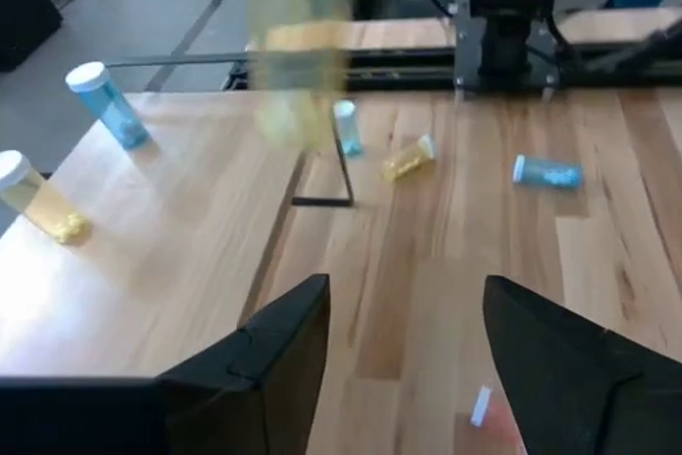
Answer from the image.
**Question:** Which way does the blue bottle at (104, 101) have to go in the picture to reach the yellow bottle at (25, 193)? Up or down?
**Answer:** down

**Question:** Is a finger opening of 1.1cm too small for the blue bottle at (104, 101)?
**Answer:** yep

